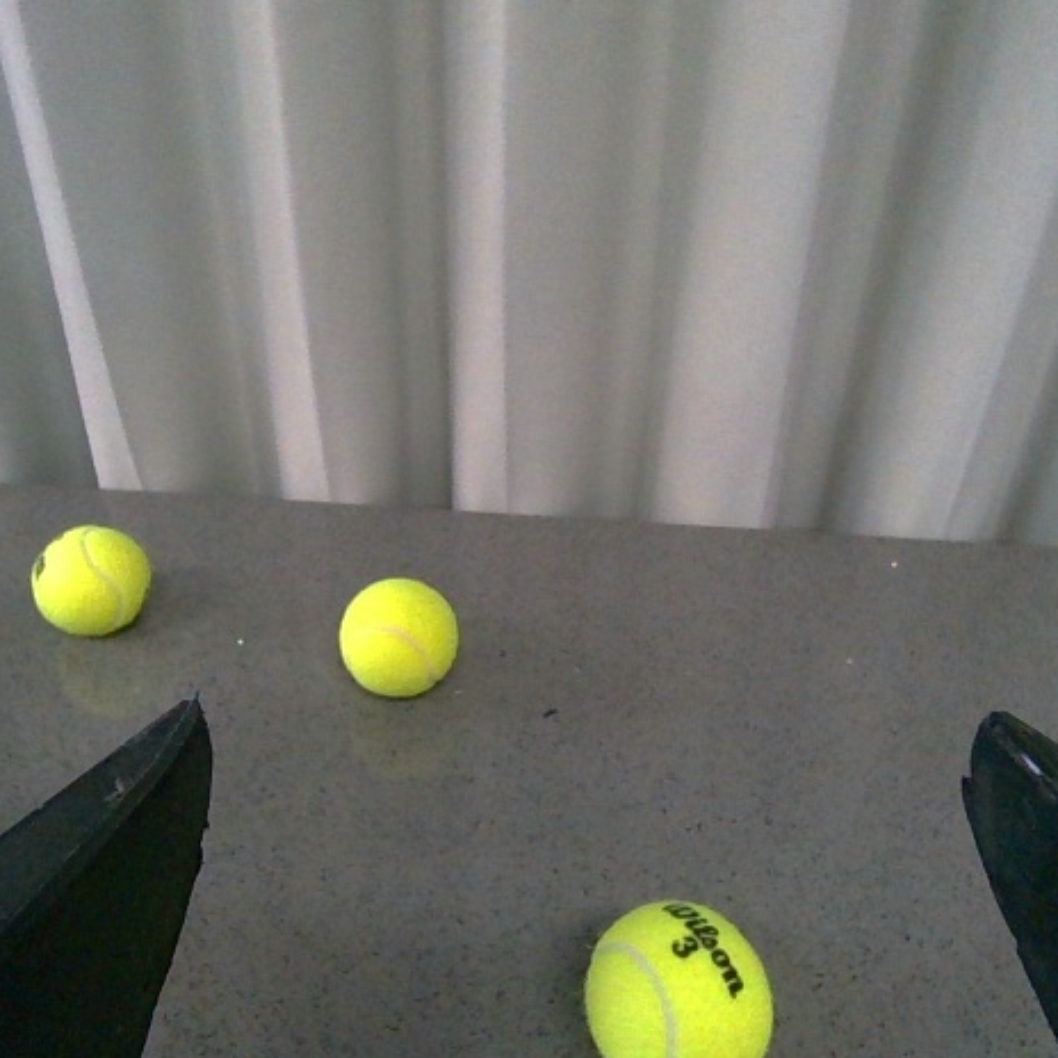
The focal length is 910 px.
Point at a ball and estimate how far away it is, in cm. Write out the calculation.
Pixel: (678, 995)
Edge pixels: (587, 982), (767, 982)
Apparent size = 767 − 587 = 180 px
Actual size ≈ 6.4 cm
Depth = focal length × actual size ÷ apparent size = 910 × 6.4 ÷ 180 = 32.4 cm
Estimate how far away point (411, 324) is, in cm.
66.8
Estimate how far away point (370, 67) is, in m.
0.57
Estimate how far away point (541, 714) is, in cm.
51.8
